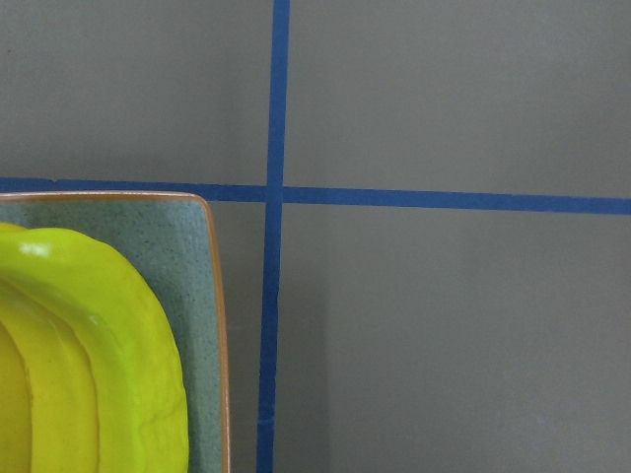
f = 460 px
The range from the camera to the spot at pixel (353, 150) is 28.2 cm.
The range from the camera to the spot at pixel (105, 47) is 28.0 cm.
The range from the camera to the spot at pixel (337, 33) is 28.2 cm.
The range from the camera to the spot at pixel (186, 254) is 22.4 cm.
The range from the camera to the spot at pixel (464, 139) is 28.3 cm.
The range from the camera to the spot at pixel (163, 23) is 28.1 cm.
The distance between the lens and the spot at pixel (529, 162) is 28.4 cm.
